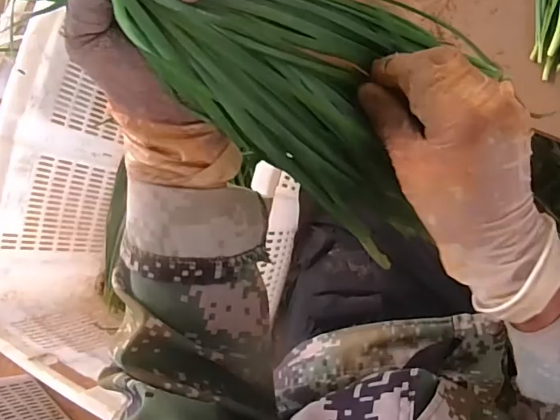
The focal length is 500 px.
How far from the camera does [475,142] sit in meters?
0.217

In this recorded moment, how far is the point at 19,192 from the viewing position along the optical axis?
742mm

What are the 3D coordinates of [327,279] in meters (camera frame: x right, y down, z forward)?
(0.049, 0.073, 0.510)

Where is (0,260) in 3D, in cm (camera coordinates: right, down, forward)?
(-47.0, 9.7, 73.7)

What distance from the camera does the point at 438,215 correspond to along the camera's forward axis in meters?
0.243

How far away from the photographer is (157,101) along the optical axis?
252mm

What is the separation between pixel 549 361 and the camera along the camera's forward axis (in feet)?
0.819

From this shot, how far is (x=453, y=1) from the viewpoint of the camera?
530 millimetres

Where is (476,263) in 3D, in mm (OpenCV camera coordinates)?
(101, 30, 242)

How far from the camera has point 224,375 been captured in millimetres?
338

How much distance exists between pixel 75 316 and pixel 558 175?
86.2 centimetres

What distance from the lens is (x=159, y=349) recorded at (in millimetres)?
310

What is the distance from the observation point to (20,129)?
712 millimetres
